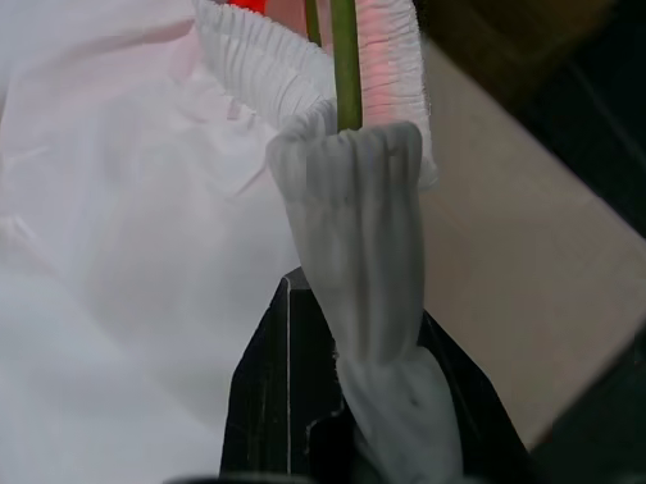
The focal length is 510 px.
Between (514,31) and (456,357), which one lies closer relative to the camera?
(456,357)

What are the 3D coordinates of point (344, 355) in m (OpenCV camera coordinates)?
(0.003, 0.014, 0.063)

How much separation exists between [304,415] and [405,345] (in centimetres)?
1.5

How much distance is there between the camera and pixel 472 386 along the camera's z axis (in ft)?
0.217

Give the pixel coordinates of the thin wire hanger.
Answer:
[342,28]

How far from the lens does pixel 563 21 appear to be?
92.2 cm

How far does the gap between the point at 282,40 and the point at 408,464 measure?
0.081 m

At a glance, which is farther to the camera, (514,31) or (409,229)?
(514,31)

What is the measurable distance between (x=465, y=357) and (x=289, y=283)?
0.026 meters

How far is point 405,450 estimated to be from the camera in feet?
0.196

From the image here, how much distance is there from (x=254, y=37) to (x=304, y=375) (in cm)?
7.4

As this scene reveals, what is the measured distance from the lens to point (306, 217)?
0.063 metres

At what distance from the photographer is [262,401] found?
62 mm

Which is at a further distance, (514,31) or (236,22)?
(514,31)

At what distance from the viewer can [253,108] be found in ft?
0.369

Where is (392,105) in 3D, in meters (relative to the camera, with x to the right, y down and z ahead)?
(0.015, -0.028, 0.107)

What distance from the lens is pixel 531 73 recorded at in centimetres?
92.2

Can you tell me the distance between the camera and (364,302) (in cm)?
6.3
